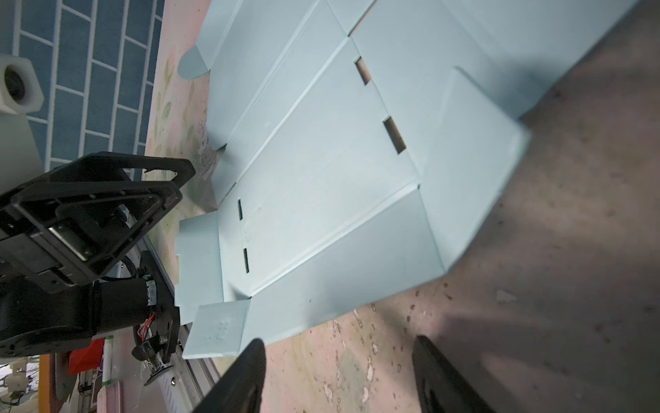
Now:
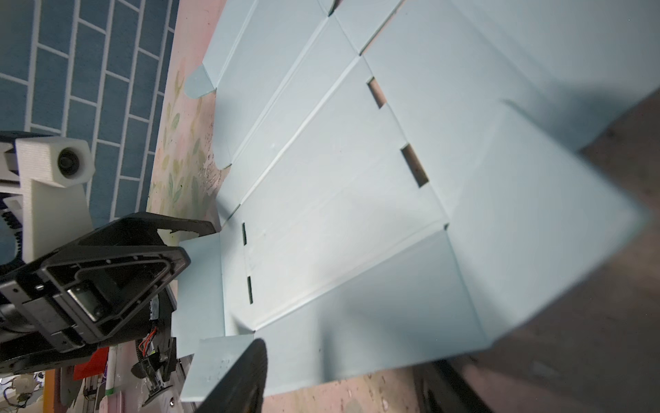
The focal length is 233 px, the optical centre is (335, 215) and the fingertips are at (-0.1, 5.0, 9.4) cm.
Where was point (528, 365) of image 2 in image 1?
[493, 294]
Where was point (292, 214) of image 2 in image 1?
[288, 188]
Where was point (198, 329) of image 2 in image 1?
[198, 298]
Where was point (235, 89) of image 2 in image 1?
[229, 71]
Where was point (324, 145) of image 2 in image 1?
[318, 120]
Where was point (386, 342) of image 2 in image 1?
[366, 283]
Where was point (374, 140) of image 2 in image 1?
[360, 115]
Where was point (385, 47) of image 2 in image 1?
[371, 28]
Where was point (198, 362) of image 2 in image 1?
[198, 326]
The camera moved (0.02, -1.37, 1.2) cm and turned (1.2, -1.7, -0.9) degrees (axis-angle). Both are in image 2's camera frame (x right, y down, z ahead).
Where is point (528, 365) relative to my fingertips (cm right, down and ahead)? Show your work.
In image 1: (493, 294)
Lens distortion: small
Corrected for the turn = (493, 294) rotated by (-1.2, 1.7, 0.9) degrees = (503, 304)
Parallax in y = 304 - 365 = -61 px
Pixels from centre = 304 - 215 = 89 px
Depth = (focal length × move down - pixels from centre × move ahead) / parallax = (233 × (-1.37) - 89 × 1.2) / (-61) = (-319.21 - 106.8) / (-61) = -426.01 / (-61) = 7.0 cm
Right of the camera ≈ 5.8 cm
Down from the camera ≈ 4.2 cm
From the fingertips = (right, down, depth) - fingertips = (5.8, 4.2, 7.0) - (-0.1, 5.0, 9.4) = (5.9, -0.8, -2.4) cm
Would the fingertips close on that exact spot? no
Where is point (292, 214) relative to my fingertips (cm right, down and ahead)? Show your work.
In image 1: (288, 188)
Lens distortion: small, but non-square pixels can throw off triangulation
Depth by eye ≈ 14.8 cm
Right of the camera = (x - centre x) × depth / focal length = (292 - 335) × 14.8 / 233 = -2.7 cm
Down from the camera = (y - centre y) × depth / focal length = (214 - 215) × 14.8 / 233 = -0.1 cm
From the fingertips = (right, down, depth) - fingertips = (-2.7, -0.1, 14.8) - (-0.1, 5.0, 9.4) = (-2.6, -5.1, 5.4) cm
Would the fingertips close on that exact spot? no
